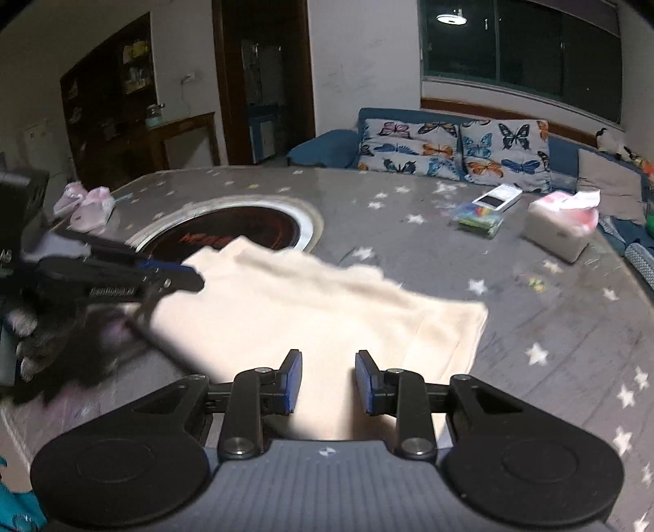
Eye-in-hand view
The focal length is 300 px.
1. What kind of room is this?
A living room
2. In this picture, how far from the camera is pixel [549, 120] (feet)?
Close to 5.6 feet.
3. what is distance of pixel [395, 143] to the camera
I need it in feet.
About 5.6 feet from the camera.
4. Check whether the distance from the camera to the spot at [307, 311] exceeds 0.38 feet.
yes
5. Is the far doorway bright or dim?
Dim
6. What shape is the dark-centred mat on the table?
Round
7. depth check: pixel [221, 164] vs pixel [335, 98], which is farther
I think pixel [221, 164].
